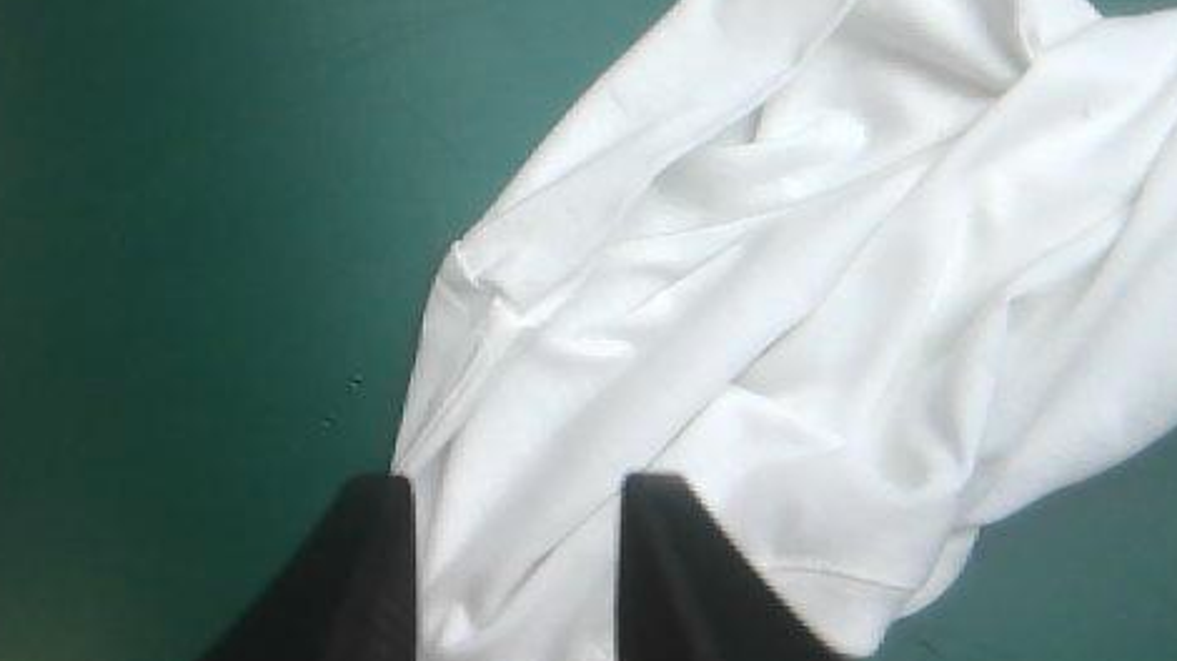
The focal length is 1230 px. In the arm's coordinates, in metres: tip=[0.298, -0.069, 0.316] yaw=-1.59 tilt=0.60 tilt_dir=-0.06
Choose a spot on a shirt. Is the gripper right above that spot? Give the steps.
Shirt: at (830, 274)
Where the gripper would land: (508, 548)
Error right in the picture ≈ 0.095 m
Error up in the picture ≈ 0.075 m
Picture right, in the arm's axes = (cos(yaw), sin(yaw)) = (cos(-1.59), sin(-1.59)) = (-0.019, -1.000)
Picture up, in the arm's axes = (-sin(yaw), cos(yaw)) = (1.000, -0.019)
Move = error right × picture right + error up × picture up = 0.095 × (-0.019, -1.000) + 0.075 × (1.000, -0.019) = (0.073, -0.096) m
New position = tip + move = (0.298, -0.069) + (0.073, -0.096) = (0.371, -0.165) m
Distance to move = √(0.073² + (-0.096)²) = 0.121 m
Lined up (within 0.02 m)? 0.121 ≥ 0.02, so no
